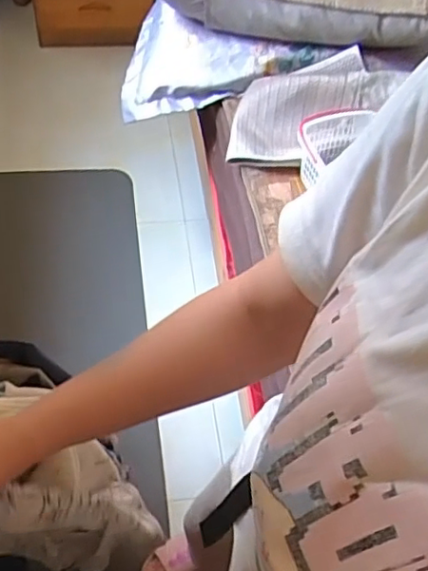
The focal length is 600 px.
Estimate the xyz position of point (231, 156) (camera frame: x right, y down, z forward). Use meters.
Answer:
(0.034, -0.259, 1.222)

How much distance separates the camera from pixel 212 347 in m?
0.473

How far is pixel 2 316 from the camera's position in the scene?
70.01 inches

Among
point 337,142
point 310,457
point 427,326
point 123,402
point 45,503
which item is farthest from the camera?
point 337,142

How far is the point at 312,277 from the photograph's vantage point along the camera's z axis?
15.45 inches

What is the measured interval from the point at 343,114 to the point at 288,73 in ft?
0.488

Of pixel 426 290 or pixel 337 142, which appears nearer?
pixel 426 290

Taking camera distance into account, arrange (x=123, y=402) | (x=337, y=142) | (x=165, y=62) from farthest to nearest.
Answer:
(x=165, y=62) > (x=337, y=142) > (x=123, y=402)

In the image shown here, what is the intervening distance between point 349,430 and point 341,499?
3.4cm

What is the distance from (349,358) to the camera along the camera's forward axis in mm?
304

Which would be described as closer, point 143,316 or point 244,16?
point 244,16

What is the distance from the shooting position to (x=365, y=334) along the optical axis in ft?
0.990

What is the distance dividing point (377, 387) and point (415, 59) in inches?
45.82

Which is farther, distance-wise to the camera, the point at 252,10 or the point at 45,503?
the point at 252,10

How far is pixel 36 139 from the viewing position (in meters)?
1.746

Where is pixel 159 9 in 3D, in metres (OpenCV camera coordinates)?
(-0.123, -0.612, 1.345)

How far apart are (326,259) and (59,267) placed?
1.534 meters

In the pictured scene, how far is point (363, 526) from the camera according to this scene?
284 mm

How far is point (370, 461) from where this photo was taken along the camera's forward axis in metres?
0.284

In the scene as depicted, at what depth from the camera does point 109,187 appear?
5.859 feet

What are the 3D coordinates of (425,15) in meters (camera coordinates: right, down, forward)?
(0.396, -0.509, 1.189)

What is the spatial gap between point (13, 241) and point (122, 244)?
32.6cm

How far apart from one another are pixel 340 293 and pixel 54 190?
1.555 meters
